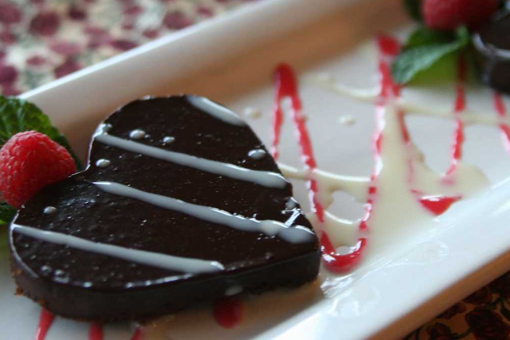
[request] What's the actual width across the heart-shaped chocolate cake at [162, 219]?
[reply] About 6 centimeters.
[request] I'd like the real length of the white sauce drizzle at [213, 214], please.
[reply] About 5 centimeters.
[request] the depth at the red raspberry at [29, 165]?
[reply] About 24 centimeters.
